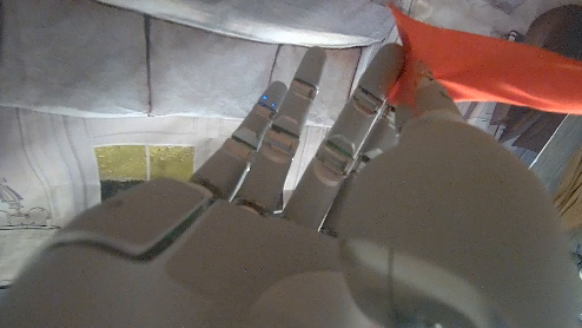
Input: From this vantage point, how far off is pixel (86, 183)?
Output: 0.485m or so.
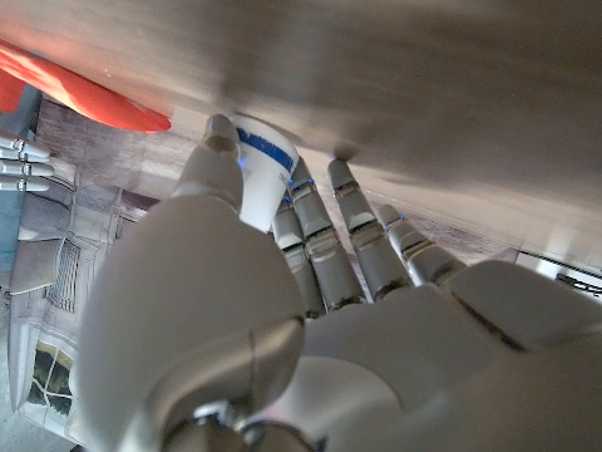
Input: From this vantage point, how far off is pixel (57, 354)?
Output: 0.831m or so.
